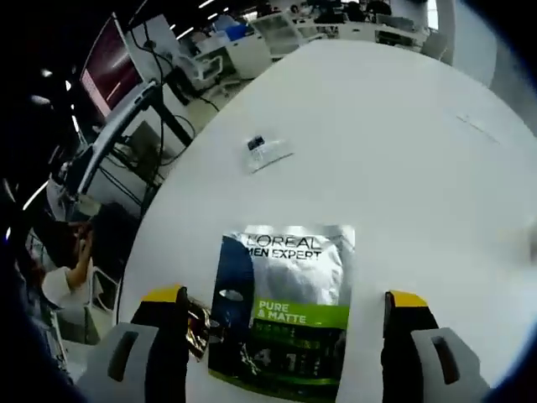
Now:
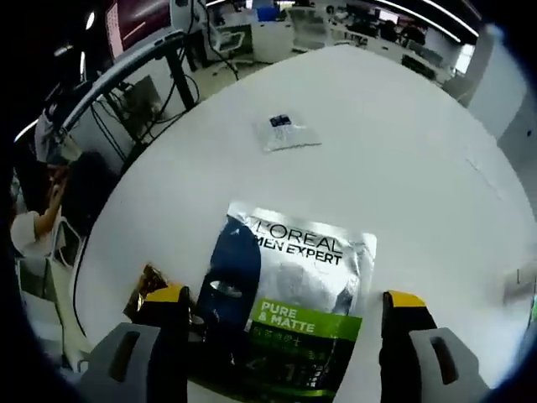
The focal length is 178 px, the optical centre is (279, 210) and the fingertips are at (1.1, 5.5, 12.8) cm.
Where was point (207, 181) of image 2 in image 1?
[206, 212]
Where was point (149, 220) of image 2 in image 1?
[168, 252]
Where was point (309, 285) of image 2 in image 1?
[295, 281]
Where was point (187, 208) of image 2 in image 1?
[194, 237]
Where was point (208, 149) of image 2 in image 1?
[203, 184]
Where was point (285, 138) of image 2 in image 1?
[262, 157]
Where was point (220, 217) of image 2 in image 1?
[219, 239]
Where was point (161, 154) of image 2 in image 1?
[167, 197]
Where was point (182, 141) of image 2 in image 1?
[182, 181]
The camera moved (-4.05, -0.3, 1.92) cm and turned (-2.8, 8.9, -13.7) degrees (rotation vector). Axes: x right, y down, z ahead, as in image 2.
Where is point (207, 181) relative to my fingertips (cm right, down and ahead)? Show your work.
Same point in image 1: (206, 212)
Lens distortion: small
Corrected for the turn = (206, 212) rotated by (2.8, -8.9, 13.7) degrees = (174, 181)
Shift in x = 174 - 207 = -33 px
Pixels from centre = 174 - 279 = -105 px
Depth = (focal length · move right - pixels from centre · move ahead) / shift = (178 · (-4.05) - (-105) · 1.92) / (-33) = (-720.9 - (-201.6)) / (-33) = -519.3 / (-33) = 15.7 cm
Right of the camera ≈ -6.8 cm
Down from the camera ≈ -2.7 cm
Offset = (right, down, depth) - fingertips = (-6.8, -2.7, 15.7) - (1.1, 5.5, 12.8) = (-7.9, -8.2, 2.9) cm
Is that point where the fingertips would close? no
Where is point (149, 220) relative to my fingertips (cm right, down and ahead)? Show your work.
Same point in image 1: (168, 252)
Lens distortion: large, but it has little effect on this depth
Corrected for the turn = (168, 252) rotated by (2.8, -8.9, 13.7) degrees = (119, 214)
Shift in x = 119 - 149 = -30 px
Pixels from centre = 119 - 279 = -160 px
Depth = (focal length · move right - pixels from centre · move ahead) / shift = (178 · (-4.05) - (-160) · 1.92) / (-30) = (-720.9 - (-307.2)) / (-30) = -413.7 / (-30) = 13.8 cm
Right of the camera ≈ -12.6 cm
Down from the camera ≈ 0.9 cm
Offset = (right, down, depth) - fingertips = (-12.6, 0.9, 13.8) - (1.1, 5.5, 12.8) = (-13.7, -4.6, 1.0) cm
Is that point where the fingertips would close? no
